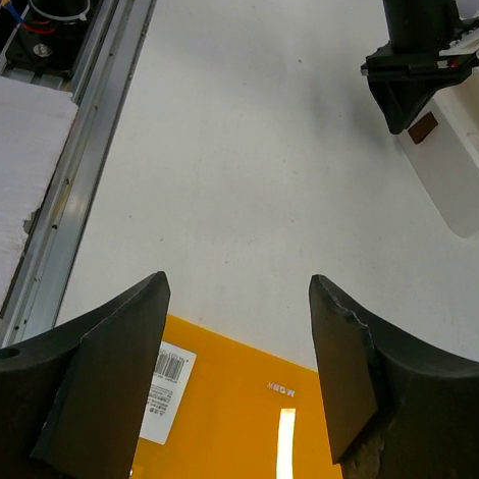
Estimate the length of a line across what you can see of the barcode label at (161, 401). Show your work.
Actual size: about 7.0 cm
Edges: (149, 439), (179, 348)
Apparent size = sqrt((179 - 149)^2 + (439 - 348)^2) = 96 px
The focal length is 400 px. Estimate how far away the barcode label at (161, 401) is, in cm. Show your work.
Distance = focal length * actual size / apparent size = 400 * 7.0 / 96 = 29.2 cm
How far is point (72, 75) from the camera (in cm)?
44.8
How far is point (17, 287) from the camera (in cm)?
33.0
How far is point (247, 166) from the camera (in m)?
0.448
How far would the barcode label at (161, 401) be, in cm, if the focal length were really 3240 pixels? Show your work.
Distance = focal length * actual size / apparent size = 3240 * 7.0 / 96 = 236.2 cm
